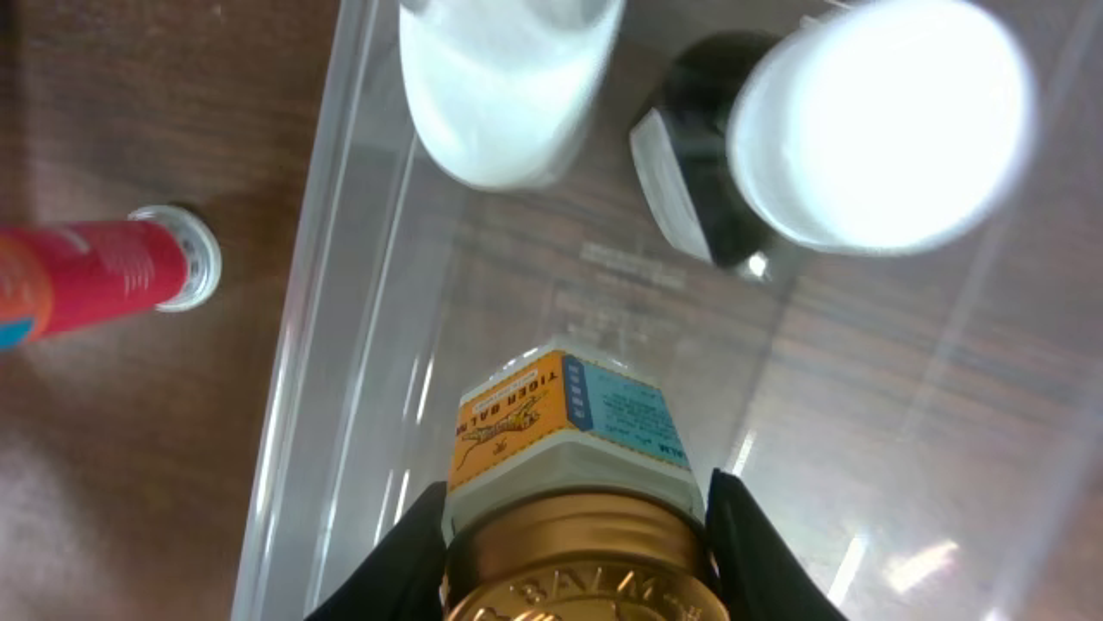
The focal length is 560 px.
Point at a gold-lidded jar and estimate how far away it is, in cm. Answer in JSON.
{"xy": [583, 554], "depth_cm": 6.7}
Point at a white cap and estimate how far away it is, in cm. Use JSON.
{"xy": [883, 119], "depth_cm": 6.4}
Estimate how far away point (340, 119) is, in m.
0.180
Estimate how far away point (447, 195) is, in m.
0.183
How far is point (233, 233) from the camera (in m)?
0.188
